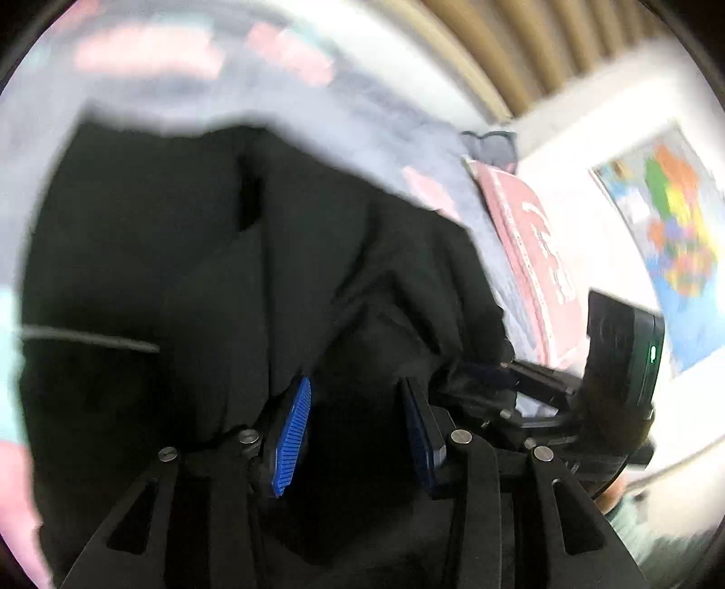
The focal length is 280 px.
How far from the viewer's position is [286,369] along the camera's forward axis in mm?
126

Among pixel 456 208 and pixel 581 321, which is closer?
pixel 456 208

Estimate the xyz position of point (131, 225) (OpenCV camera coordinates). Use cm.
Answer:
(-12.5, -4.6, 11.4)

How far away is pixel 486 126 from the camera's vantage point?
853 mm

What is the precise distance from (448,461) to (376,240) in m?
0.143

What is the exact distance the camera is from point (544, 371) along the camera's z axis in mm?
188

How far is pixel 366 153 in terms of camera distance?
1.259 ft

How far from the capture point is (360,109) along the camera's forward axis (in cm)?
46.7

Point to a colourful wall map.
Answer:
(675,244)

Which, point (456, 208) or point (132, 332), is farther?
point (456, 208)

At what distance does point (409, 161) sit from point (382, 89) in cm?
30.4

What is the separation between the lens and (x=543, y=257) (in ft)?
2.207

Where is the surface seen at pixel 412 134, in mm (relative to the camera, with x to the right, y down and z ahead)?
(142, -436, 595)

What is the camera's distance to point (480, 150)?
842mm

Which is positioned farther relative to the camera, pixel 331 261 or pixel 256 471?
pixel 331 261

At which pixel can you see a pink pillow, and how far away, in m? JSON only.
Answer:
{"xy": [534, 253], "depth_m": 0.676}

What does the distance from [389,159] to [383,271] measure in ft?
1.173

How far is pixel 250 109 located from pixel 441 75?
2.463 feet

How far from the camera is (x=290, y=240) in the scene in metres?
0.145
